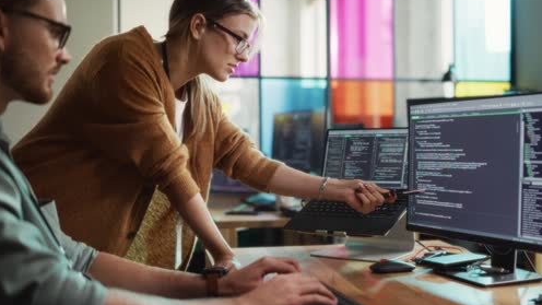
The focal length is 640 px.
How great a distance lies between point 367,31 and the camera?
462cm

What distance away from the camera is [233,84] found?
175 inches

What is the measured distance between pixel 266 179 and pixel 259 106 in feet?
7.48

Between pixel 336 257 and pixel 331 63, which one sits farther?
pixel 331 63

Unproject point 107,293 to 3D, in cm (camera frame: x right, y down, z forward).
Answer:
(-25, 22, 102)

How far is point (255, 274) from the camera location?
1413 millimetres

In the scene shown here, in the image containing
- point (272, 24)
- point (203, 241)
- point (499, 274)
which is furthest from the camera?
point (272, 24)

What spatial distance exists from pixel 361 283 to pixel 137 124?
73cm

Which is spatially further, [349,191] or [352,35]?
[352,35]

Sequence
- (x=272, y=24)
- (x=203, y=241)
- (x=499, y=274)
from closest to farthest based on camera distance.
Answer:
(x=499, y=274) → (x=203, y=241) → (x=272, y=24)

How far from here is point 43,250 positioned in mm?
964

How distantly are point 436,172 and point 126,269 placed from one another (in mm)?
830

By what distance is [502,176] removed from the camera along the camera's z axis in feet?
4.88

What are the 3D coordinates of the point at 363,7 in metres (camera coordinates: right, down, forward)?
(0.67, -1.05, 4.63)

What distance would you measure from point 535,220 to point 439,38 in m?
3.54

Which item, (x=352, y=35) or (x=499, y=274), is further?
(x=352, y=35)

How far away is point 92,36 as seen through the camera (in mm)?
4081

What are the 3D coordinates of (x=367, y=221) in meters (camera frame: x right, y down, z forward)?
(0.29, 0.21, 1.93)

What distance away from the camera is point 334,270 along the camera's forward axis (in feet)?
5.72

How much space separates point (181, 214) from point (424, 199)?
0.69 metres

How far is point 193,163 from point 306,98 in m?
2.47

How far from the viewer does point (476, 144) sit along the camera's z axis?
1.56m

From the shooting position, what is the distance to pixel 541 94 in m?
1.39
